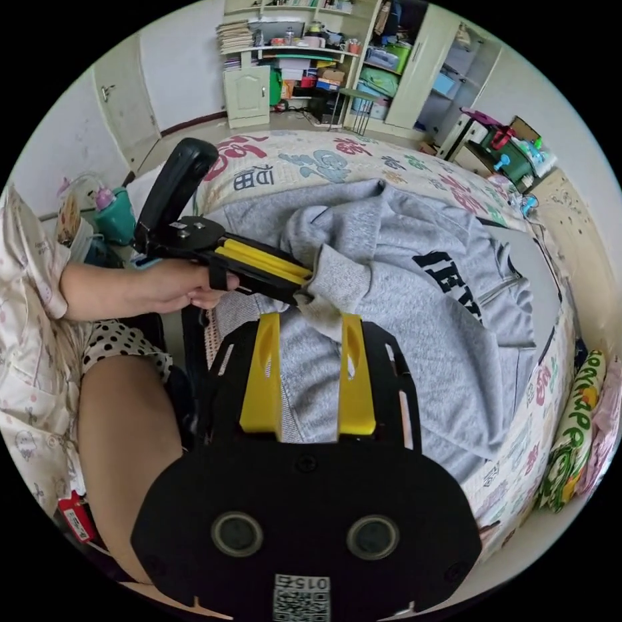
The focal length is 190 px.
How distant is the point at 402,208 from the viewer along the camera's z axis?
1.644 ft

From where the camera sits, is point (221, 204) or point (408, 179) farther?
point (408, 179)

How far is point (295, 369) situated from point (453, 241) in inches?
23.20

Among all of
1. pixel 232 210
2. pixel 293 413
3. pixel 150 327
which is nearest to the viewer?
pixel 293 413

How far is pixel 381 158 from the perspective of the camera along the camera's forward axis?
24.52 inches

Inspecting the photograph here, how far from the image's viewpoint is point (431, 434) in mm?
304

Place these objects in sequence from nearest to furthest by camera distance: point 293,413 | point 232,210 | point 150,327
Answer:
point 293,413, point 232,210, point 150,327

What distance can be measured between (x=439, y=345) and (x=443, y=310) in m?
0.089

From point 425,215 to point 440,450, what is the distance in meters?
0.668

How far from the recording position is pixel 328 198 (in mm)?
462

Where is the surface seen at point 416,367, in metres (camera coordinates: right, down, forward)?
(0.215, 0.112, 0.339)

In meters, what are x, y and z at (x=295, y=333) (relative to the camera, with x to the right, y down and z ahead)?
(-0.027, 0.038, 0.320)

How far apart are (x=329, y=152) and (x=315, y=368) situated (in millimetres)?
759

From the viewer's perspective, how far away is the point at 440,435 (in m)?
0.304

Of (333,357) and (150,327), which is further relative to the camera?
(150,327)

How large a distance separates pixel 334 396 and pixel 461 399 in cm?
32.3

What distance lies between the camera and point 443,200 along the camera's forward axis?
22.89 inches

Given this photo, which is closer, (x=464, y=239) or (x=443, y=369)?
(x=443, y=369)

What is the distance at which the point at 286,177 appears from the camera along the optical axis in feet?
1.588

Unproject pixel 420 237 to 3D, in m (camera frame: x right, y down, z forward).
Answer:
(0.298, -0.202, 0.447)

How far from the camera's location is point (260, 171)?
1.575 ft

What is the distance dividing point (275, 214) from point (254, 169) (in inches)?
9.30

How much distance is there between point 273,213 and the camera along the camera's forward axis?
1.373 ft
